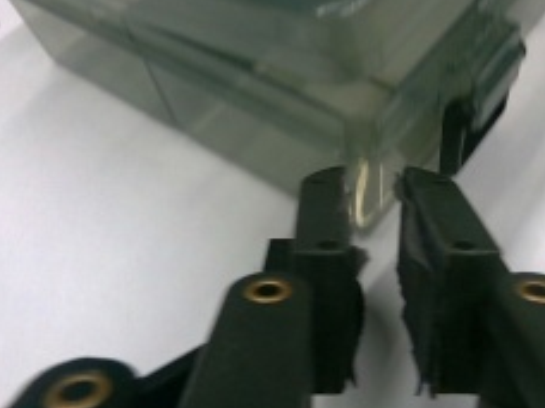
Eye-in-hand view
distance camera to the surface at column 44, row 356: 121mm
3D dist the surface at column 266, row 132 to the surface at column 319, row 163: 14mm
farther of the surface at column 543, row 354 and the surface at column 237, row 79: the surface at column 237, row 79
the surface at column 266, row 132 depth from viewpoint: 110mm
